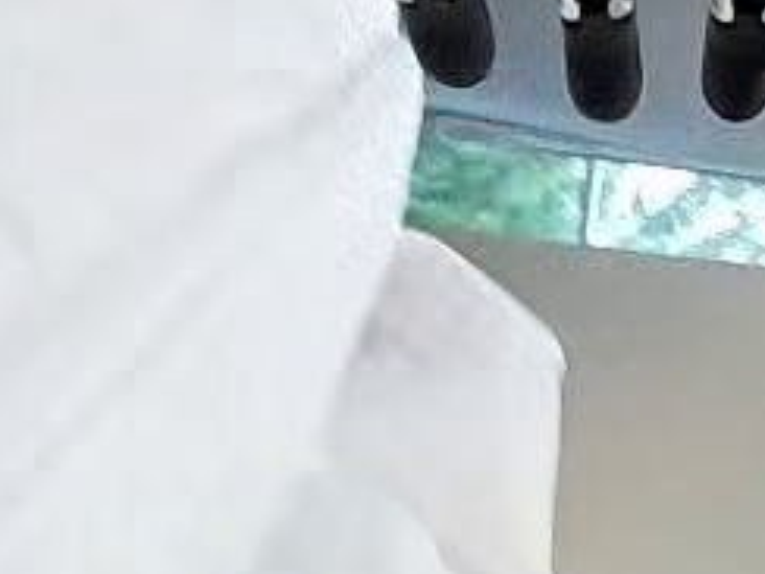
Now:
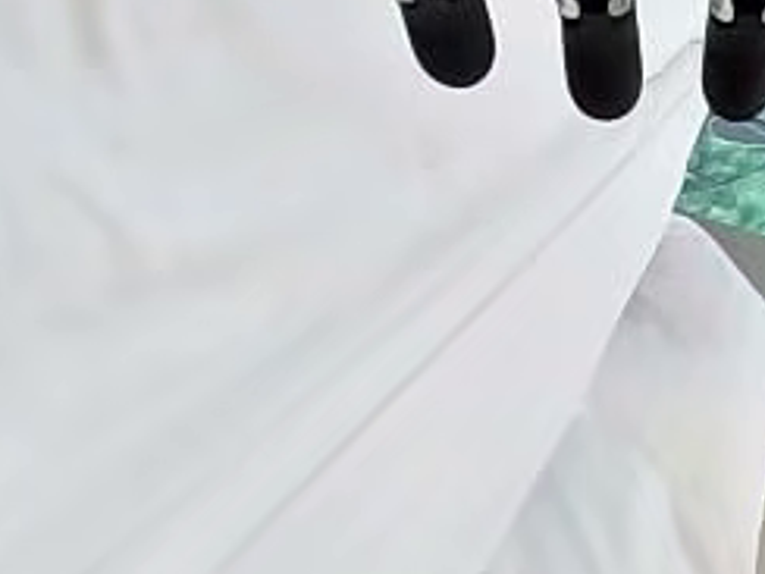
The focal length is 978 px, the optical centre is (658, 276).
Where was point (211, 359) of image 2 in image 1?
out of view
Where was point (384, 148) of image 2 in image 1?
out of view
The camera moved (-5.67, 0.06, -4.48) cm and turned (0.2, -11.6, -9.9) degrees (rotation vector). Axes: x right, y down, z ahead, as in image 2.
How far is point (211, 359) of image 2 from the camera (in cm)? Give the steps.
Same point in image 1: out of view, so can't triangulate
Depth ~ 36.9 cm
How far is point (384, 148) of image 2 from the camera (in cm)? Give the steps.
Same point in image 1: out of view, so can't triangulate
Depth ~ 44.3 cm
